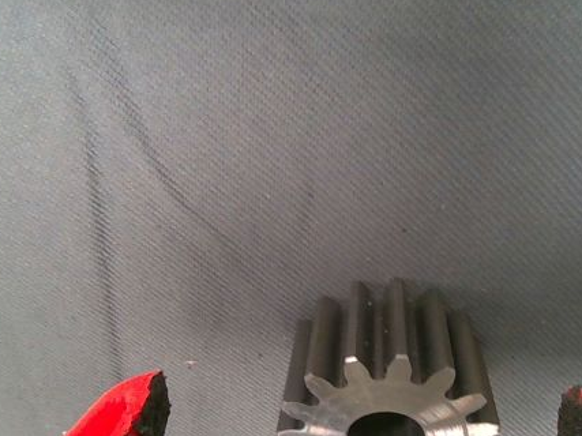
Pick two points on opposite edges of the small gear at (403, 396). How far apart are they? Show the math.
Actual size ≈ 3.9 cm
Edges: (289, 373), (494, 415)
Size in pixels = √((494 − 289)² + (415 − 373)²) = 209 px
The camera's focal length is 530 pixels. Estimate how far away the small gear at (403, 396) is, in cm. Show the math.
Depth = focal length × actual size / size in pixels = 530 × 3.9 / 209 = 9.9 cm
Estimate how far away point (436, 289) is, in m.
0.11
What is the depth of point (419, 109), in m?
0.09
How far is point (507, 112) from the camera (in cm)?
9.3
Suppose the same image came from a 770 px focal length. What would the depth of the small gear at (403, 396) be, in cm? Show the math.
Depth = focal length × actual size / size in pixels = 770 × 3.9 / 209 = 14.4 cm
